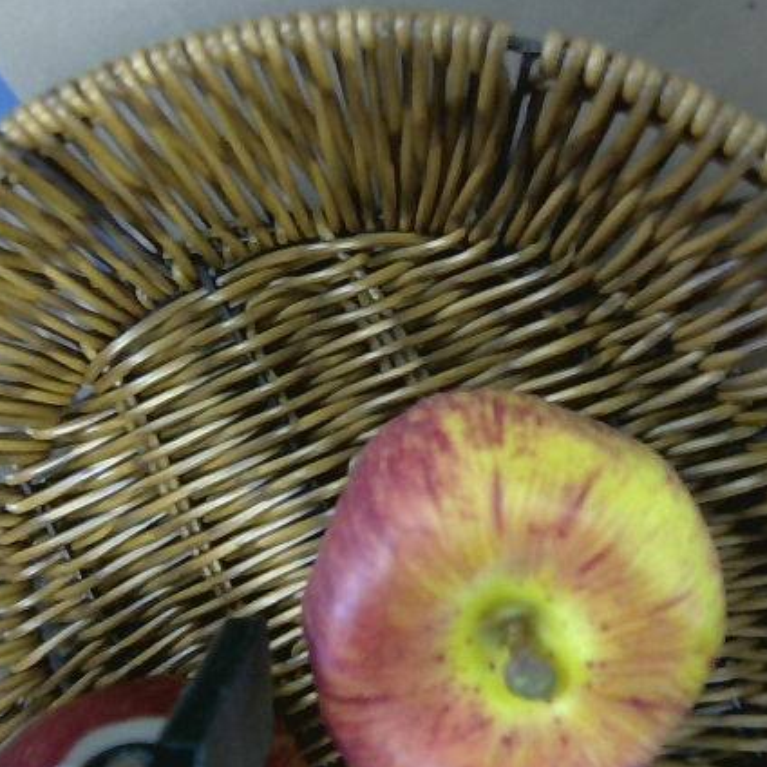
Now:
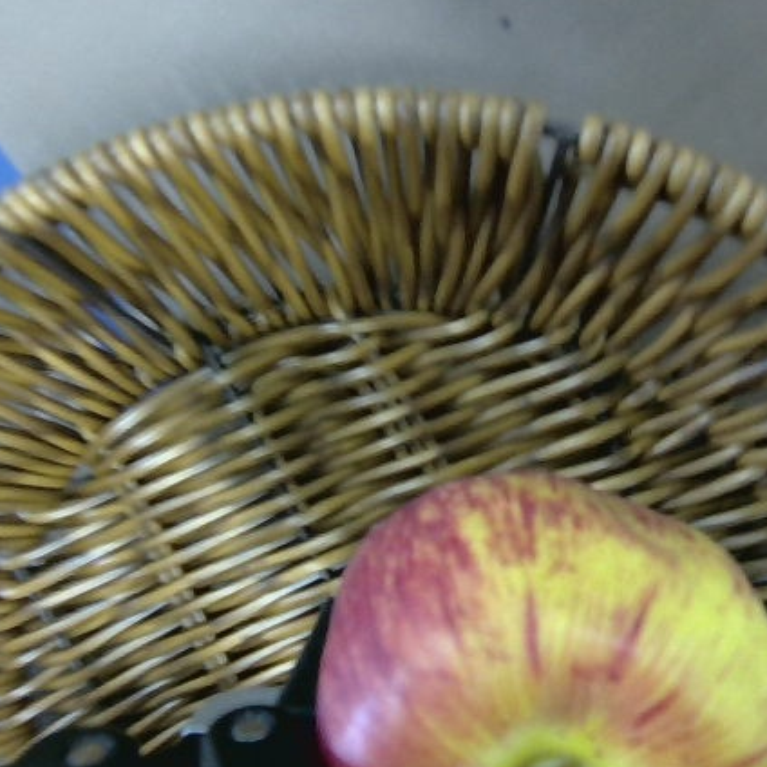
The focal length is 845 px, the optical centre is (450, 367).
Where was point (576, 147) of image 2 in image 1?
[539, 61]
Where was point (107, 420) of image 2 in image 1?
[109, 339]
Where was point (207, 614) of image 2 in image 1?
[202, 523]
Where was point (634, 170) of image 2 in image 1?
[591, 81]
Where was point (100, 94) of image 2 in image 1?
[102, 33]
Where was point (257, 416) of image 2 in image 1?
[250, 334]
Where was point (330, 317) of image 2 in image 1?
[317, 237]
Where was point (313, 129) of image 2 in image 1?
[299, 46]
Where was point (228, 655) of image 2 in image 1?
[223, 563]
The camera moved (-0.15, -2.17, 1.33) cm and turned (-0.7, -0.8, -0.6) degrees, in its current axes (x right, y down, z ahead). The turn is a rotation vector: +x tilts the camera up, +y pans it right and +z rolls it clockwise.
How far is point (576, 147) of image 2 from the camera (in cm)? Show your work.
In image 1: (539, 61)
Lens distortion: small
Corrected for the turn = (539, 61) rotated by (0.7, 0.8, 0.6) degrees = (555, 50)
Shift in y = 50 − 147 = -97 px
Pixels from centre = 50 − 367 = -317 px
Depth = (focal length × move down − pixels from centre × move ahead) / shift = (845 × (-2.17) − (-317) × 1.33) / (-97) = (-1833.65 − (-421.61)) / (-97) = -1412.04 / (-97) = 14.6 cm
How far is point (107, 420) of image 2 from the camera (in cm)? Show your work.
In image 1: (109, 339)
Lens distortion: small
Corrected for the turn = (109, 339) rotated by (0.7, 0.8, 0.6) degrees = (123, 325)
Shift in y = 325 − 420 = -95 px
Pixels from centre = 325 − 367 = -42 px
Depth = (focal length × move down − pixels from centre × move ahead) / shift = (845 × (-2.17) − (-42) × 1.33) / (-95) = (-1833.65 − (-55.86)) / (-95) = -1777.79 / (-95) = 18.7 cm
